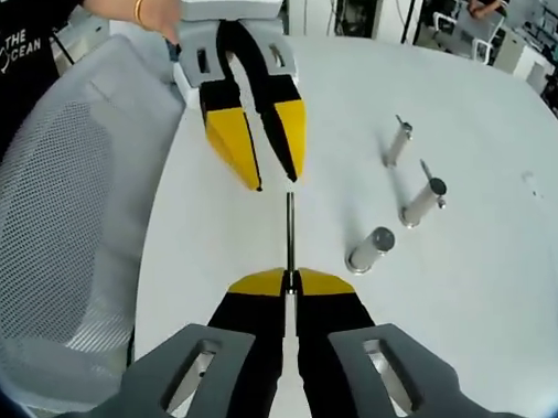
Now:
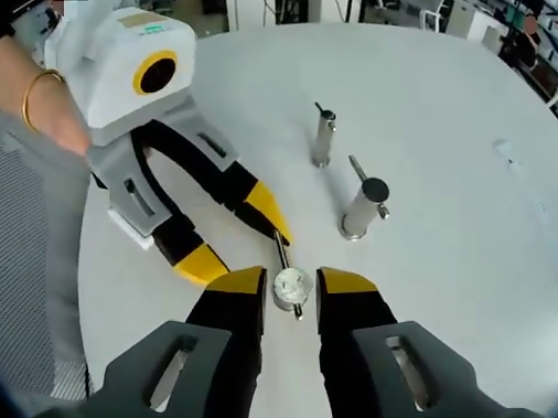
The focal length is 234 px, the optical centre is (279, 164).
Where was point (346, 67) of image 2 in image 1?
[411, 88]
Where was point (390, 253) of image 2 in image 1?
[434, 243]
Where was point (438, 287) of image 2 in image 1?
[465, 279]
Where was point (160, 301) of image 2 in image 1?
[242, 259]
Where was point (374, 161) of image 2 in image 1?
[429, 171]
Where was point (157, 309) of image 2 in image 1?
[237, 265]
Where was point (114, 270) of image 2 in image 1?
[195, 228]
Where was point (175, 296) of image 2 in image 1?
[259, 255]
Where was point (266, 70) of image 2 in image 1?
[344, 78]
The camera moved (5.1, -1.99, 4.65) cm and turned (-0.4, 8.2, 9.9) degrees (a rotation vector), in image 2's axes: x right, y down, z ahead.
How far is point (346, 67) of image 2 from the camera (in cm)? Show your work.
Same point in image 1: (411, 88)
Lens distortion: too large to triangulate
Depth by eye ≈ 34.8 cm
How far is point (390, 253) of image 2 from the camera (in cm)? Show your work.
Same point in image 1: (434, 243)
Lens distortion: too large to triangulate
Depth by eye ≈ 17.2 cm
